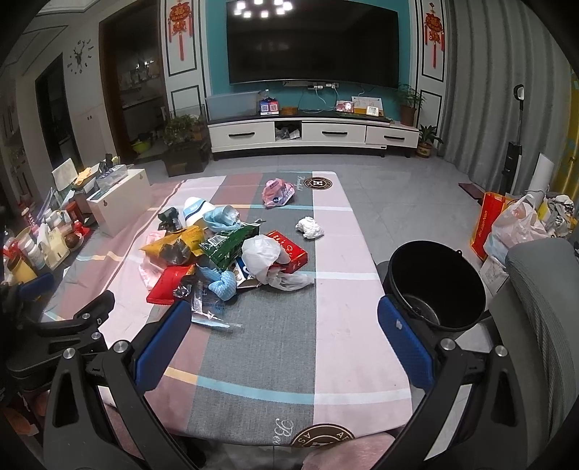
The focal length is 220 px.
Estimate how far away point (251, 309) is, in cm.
32.8
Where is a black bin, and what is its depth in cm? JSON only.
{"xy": [438, 285], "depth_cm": 42.1}
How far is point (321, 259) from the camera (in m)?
0.401
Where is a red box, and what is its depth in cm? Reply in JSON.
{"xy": [289, 249], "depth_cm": 38.2}
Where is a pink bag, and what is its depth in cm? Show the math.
Position in the image: (276, 191)
Edge pixels: (261, 196), (295, 188)
Apparent span = sqrt((295 - 261)^2 + (196 - 188)^2) = 35 px
True span ≈ 8.6 cm
Distance from the camera = focal length * true span / apparent span = 220 * 8.6 / 35 = 54.1 cm
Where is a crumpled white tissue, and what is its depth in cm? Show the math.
Position in the image: (309, 227)
Edge pixels: (300, 219), (318, 238)
Apparent span = sqrt((318 - 300)^2 + (238 - 219)^2) = 26 px
True span ≈ 5.4 cm
Distance from the camera = focal length * true span / apparent span = 220 * 5.4 / 26 = 45.7 cm
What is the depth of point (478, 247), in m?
0.888
